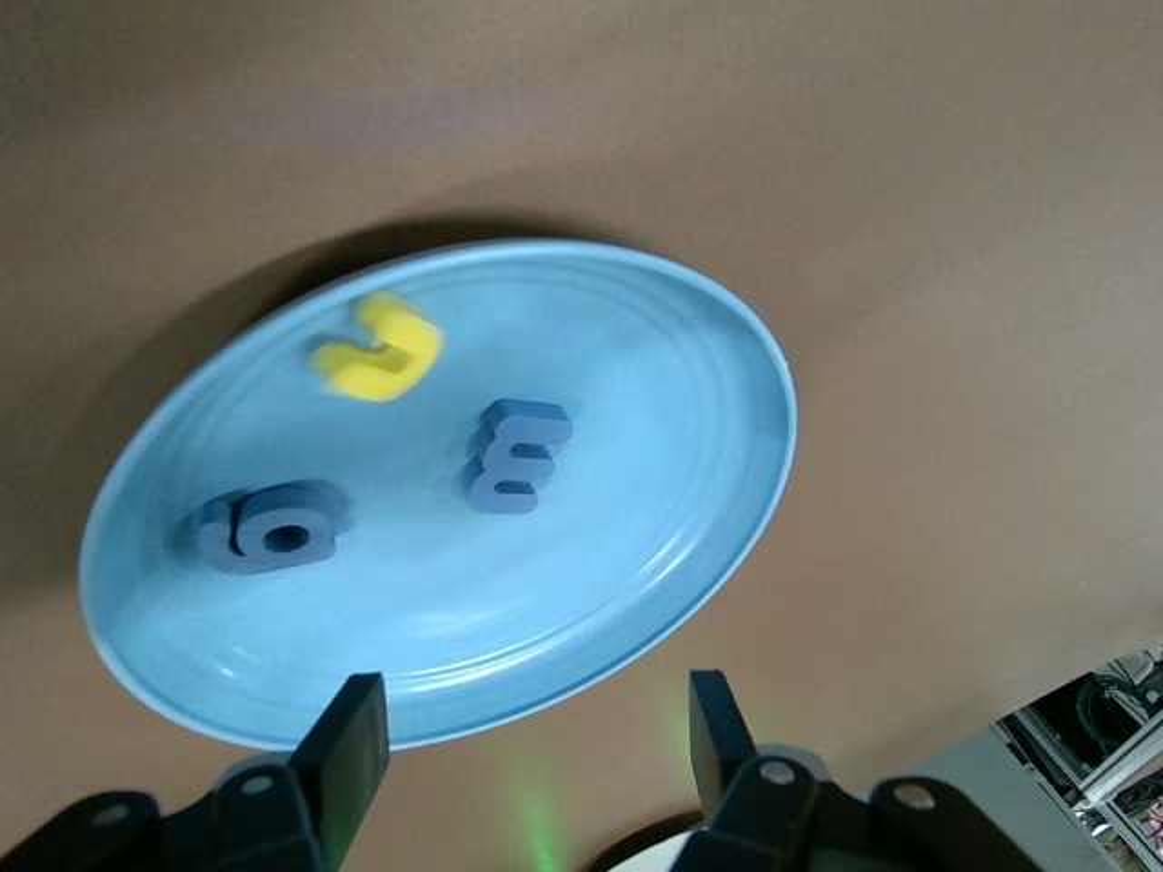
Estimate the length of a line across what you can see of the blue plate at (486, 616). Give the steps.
Actual span ~ 18.1 cm
Edge pixels: (84, 613), (789, 378)
Span in the image = sqrt((789 - 84)**2 + (613 - 378)**2) = 743 px
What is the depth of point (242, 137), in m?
0.131
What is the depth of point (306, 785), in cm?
11.6
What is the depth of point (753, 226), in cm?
18.8
